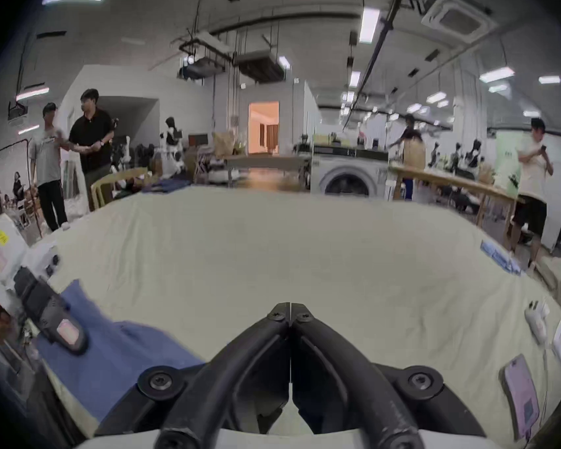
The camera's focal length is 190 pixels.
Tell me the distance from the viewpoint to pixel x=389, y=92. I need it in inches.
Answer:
~228.0 in
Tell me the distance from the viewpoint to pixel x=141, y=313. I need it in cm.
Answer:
~23.5 cm
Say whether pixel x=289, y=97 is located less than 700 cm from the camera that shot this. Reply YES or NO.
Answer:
YES
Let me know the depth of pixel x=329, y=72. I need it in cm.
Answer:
~595.2 cm
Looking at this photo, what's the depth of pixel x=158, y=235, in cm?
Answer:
~49.3 cm
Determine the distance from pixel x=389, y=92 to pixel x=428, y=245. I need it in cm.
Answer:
~886.9 cm
